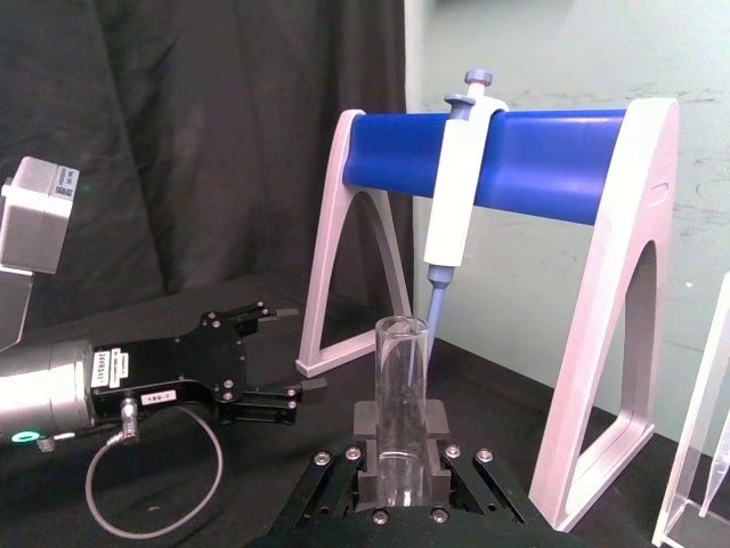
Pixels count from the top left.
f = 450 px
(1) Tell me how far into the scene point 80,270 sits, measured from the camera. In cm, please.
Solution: 61.7 cm.
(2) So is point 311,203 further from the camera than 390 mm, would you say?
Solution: Yes.
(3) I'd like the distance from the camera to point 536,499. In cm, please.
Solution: 30.6 cm.
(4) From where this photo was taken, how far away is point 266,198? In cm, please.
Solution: 75.8 cm.
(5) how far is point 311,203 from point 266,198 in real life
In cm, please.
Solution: 8.6 cm.
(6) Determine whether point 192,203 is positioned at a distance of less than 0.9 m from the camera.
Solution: Yes.
